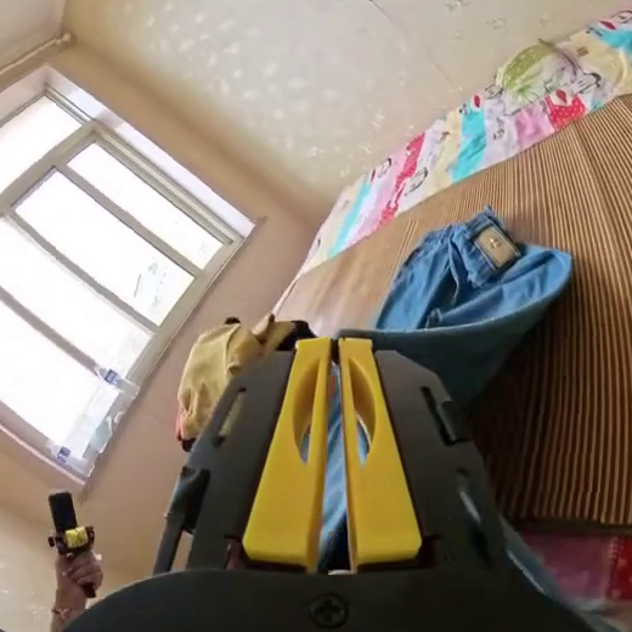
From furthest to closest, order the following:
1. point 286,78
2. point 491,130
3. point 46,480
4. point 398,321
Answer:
point 286,78, point 46,480, point 491,130, point 398,321

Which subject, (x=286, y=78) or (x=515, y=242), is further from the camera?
(x=286, y=78)

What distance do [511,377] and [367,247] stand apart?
2.400 feet

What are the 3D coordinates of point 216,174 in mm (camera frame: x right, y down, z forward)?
(-611, -880, 1974)

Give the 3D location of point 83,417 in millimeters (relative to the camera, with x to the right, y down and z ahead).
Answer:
(-1161, 475, 1411)

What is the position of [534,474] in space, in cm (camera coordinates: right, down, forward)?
(21.6, 15.2, 27.0)

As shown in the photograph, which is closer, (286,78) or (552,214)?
(552,214)

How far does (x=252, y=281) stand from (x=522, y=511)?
1784 millimetres

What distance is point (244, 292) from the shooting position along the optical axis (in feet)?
6.12

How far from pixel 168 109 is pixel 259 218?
97.5 centimetres

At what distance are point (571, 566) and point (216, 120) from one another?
91.04 inches

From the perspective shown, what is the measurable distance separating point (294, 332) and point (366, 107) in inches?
49.32

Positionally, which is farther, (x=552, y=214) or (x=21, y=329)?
(x=21, y=329)

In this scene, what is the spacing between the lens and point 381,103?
141.1 centimetres

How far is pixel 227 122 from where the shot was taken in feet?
5.98

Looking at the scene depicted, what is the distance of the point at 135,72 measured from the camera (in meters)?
1.71

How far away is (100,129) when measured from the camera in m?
1.80

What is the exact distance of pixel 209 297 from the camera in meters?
1.77

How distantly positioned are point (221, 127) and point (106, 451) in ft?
6.18

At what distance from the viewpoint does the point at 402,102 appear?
1358mm

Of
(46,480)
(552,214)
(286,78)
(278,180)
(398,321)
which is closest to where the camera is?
(552,214)

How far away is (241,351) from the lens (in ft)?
2.28

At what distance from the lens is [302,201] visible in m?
2.08
